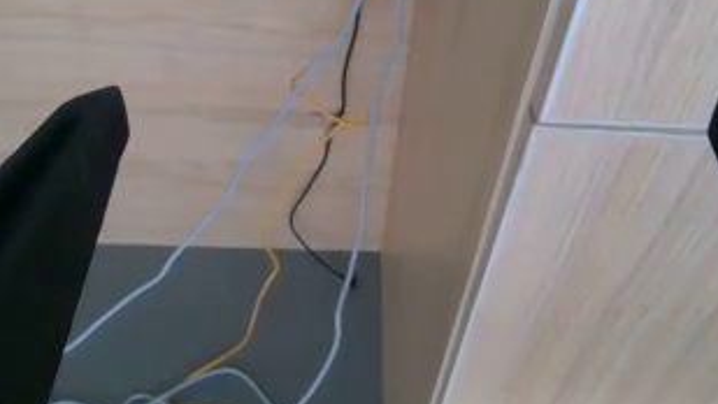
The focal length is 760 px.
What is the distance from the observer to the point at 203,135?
107.2 centimetres

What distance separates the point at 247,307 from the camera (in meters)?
1.19

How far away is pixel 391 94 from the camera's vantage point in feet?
3.24

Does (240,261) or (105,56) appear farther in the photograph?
(240,261)

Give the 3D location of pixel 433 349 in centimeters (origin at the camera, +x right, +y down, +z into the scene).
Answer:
(6.3, 12.4, 64.7)

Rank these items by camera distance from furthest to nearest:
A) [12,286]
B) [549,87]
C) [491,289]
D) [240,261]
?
[240,261]
[491,289]
[549,87]
[12,286]

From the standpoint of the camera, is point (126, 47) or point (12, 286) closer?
point (12, 286)

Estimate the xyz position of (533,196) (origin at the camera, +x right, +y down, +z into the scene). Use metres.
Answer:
(0.099, -0.003, 0.431)

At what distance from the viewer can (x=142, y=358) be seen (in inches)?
45.01

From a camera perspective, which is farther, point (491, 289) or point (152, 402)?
point (152, 402)

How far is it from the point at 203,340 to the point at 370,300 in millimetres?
260

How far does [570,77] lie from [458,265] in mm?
222

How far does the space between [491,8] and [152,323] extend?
34.36 inches

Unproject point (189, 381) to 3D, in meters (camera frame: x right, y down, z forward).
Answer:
(-0.244, 0.261, 1.124)

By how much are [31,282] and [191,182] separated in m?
1.08

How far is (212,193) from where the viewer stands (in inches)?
46.01

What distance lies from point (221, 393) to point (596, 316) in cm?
71.3

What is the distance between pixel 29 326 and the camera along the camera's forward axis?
3.68 inches

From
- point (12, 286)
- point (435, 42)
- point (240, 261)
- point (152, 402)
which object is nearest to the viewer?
point (12, 286)

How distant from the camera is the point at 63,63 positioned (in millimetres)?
976

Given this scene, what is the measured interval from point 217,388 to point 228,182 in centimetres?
30.0

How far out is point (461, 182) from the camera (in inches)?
21.22

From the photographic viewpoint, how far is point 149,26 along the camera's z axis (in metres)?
0.92
